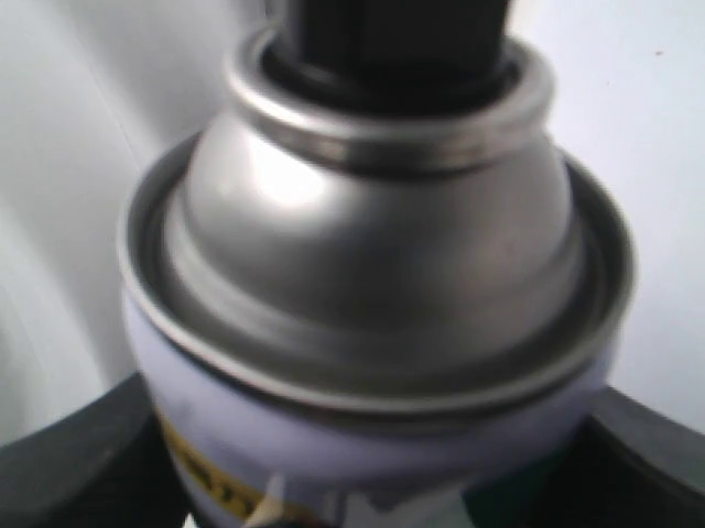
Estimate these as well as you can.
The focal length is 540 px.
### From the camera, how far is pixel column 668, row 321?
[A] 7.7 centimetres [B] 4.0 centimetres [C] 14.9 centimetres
[C] 14.9 centimetres

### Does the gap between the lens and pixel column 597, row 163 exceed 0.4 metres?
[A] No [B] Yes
[A] No

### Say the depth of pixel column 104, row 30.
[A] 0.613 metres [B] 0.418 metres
[A] 0.613 metres

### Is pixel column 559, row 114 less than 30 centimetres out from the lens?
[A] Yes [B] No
[A] Yes

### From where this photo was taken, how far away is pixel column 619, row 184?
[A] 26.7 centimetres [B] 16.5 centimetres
[B] 16.5 centimetres

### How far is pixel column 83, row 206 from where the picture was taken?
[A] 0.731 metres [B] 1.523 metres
[A] 0.731 metres

